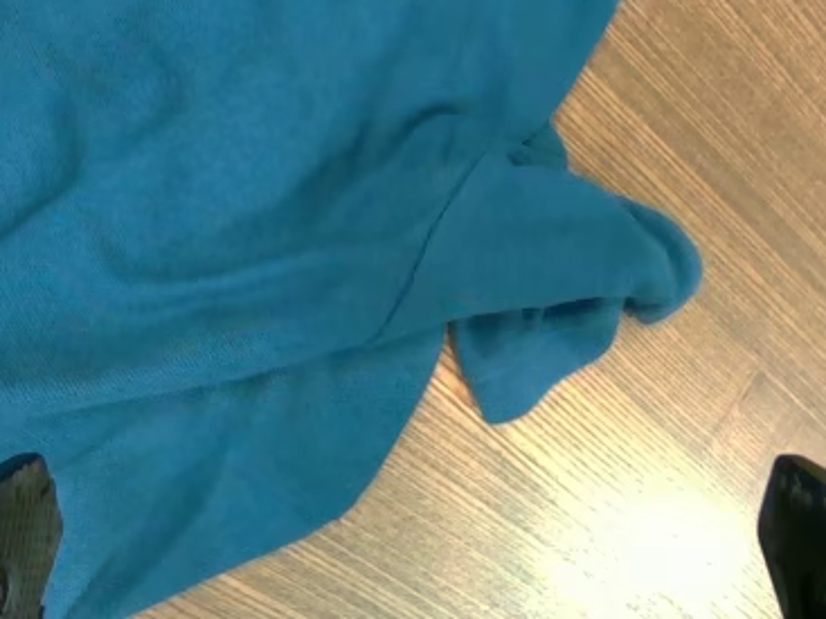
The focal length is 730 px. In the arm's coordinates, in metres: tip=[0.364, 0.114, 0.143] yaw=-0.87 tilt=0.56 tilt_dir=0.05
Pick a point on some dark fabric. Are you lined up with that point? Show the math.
Dark fabric: pixel (136, 75)
Where the gripper would land: (261, 343)
Offset right in the image ≈ -0.034 m
Offset up in the image ≈ 0.076 m
Image right, in the arm's axes = (cos(yaw), sin(yaw)) = (cos(-0.87), sin(-0.87)) = (0.645, -0.764)
Image up, in the arm's axes = (-sin(yaw), cos(yaw)) = (0.764, 0.645)
Move = offset right × image right + offset up × image up = -0.034 × (0.645, -0.764) + 0.076 × (0.764, 0.645) = (0.036, 0.075) m
New position = tip + move = (0.364, 0.114) + (0.036, 0.075) = (0.400, 0.189) m
Distance to move = √(0.036² + 0.075²) = 0.083 m
Lined up (within 0.02 m)? 0.083 ≥ 0.02, so no
